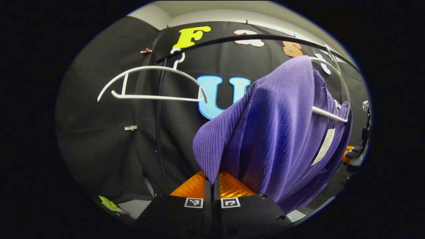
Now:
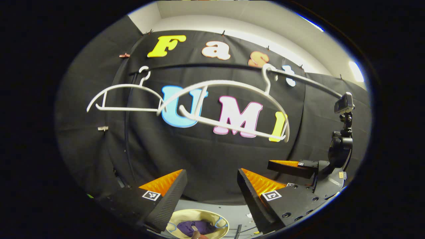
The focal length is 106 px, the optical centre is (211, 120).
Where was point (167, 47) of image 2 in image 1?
[193, 38]
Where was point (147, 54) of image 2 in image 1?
[172, 47]
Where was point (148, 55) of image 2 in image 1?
[173, 47]
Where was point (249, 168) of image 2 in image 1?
hidden
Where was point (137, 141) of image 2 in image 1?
[170, 139]
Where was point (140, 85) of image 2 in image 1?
[173, 68]
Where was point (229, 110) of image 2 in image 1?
hidden
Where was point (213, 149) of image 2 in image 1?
hidden
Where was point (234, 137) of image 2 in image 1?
hidden
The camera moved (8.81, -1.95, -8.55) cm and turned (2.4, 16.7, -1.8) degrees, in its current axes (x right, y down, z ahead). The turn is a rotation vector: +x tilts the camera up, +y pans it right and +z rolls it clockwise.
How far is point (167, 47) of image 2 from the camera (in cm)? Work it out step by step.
In image 1: (193, 38)
Lens distortion: too large to triangulate
Depth by eye ≈ 65.1 cm
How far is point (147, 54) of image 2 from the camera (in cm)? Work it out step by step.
In image 1: (172, 47)
Lens distortion: too large to triangulate
Depth by eye ≈ 63.0 cm
